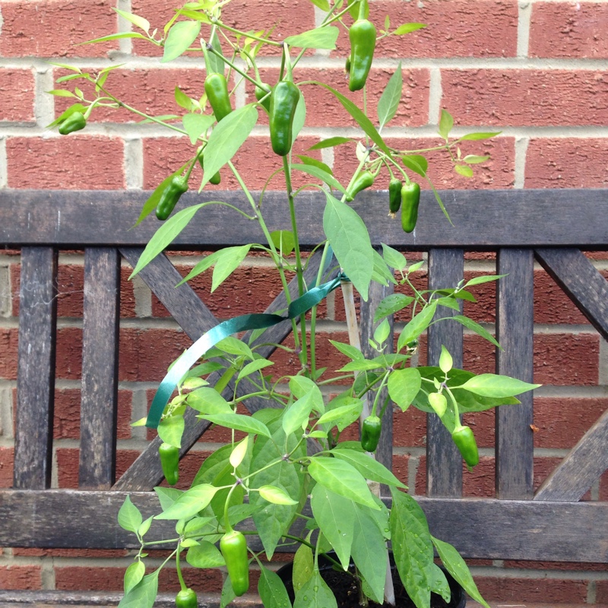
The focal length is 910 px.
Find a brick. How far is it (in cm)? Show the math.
Location: (65, 163)
Opposite edges: (7, 162), (121, 163)
Apparent size = √((121 - 7)² + (163 - 162)²) = 114 px
Physical size ≈ 15.1 cm
Depth = focal length × physical size / apparent size = 910 × 15.1 / 114 = 120.5 cm
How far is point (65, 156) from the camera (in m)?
1.21
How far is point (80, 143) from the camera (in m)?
1.21
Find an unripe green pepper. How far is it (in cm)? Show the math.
Location: (361, 50)
Opposite edges: (357, 90), (362, 0)
Apparent size = √((362 - 357)² + (90 - 0)²) = 90 px
Physical size ≈ 6.8 cm
Depth = focal length × physical size / apparent size = 910 × 6.8 / 90 = 68.8 cm
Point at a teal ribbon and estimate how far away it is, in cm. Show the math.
Location: (226, 332)
Opposite edges: (146, 420), (340, 274)
Apparent size = √((340 - 146)² + (420 - 274)²) = 243 px
Physical size ≈ 21.6 cm
Depth = focal length × physical size / apparent size = 910 × 21.6 / 243 = 80.9 cm
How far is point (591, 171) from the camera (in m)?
1.18
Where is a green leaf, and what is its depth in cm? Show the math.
Location: (349, 242)
Opposite edges: (328, 192), (366, 299)
Apparent size = √((366 - 328)² + (299 - 192)²) = 114 px
Physical size ≈ 8.7 cm
Depth = focal length × physical size / apparent size = 910 × 8.7 / 114 = 69.4 cm
